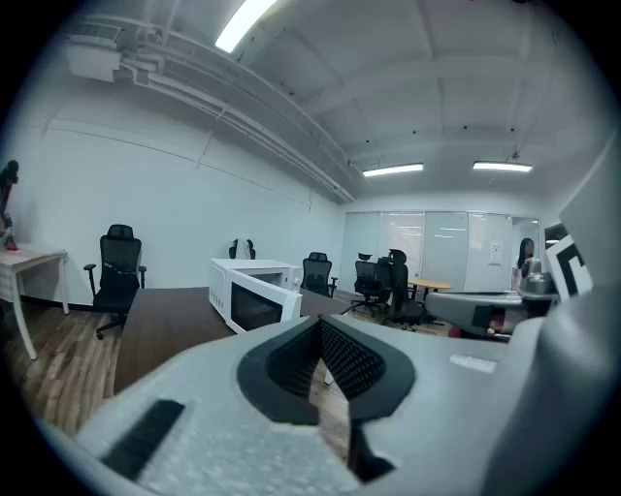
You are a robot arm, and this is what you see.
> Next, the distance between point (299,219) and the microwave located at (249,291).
2.90 metres
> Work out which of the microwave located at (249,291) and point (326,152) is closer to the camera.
the microwave located at (249,291)
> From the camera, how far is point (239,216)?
2.22 metres
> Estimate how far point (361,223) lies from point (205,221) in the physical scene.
3.69 metres
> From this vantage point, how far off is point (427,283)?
2.31 metres
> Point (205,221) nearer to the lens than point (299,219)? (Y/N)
Y
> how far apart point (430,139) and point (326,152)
2.20 metres
